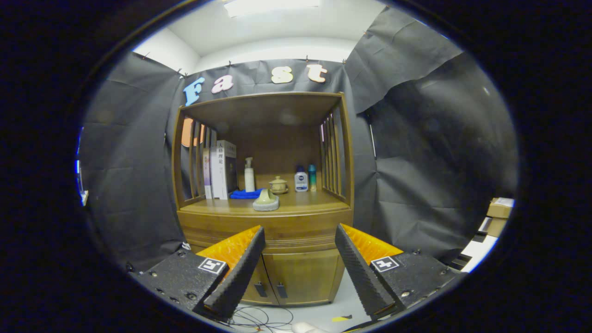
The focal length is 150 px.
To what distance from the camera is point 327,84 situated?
3.670 feet

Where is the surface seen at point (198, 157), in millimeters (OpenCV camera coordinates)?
(-416, -69, 516)

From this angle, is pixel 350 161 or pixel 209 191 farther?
pixel 209 191

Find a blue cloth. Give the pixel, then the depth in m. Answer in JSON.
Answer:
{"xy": [245, 194], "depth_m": 0.591}

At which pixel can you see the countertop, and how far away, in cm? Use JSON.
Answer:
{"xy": [296, 204], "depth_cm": 47.4}

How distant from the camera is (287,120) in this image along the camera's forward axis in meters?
0.653

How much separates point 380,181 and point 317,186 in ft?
1.636

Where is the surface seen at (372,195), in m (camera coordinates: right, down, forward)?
(0.522, 0.189, 1.001)

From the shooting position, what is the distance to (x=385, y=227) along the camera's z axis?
82.6 centimetres

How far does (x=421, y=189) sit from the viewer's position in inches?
24.65

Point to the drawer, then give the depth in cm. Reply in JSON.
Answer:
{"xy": [269, 229], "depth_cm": 38.1}

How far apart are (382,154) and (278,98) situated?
83.9cm

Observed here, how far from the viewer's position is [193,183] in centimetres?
47.3

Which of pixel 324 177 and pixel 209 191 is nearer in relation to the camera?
pixel 209 191

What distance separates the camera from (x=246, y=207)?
44.9 cm

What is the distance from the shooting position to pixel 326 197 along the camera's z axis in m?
0.551

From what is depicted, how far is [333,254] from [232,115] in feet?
2.206

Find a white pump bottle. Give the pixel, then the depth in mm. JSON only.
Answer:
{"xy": [249, 174], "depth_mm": 677}

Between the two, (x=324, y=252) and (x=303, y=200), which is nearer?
(x=324, y=252)

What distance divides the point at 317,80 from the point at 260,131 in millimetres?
867

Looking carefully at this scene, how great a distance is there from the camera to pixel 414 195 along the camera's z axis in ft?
2.188

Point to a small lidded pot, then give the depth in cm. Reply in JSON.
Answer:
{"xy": [278, 185], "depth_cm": 66.5}
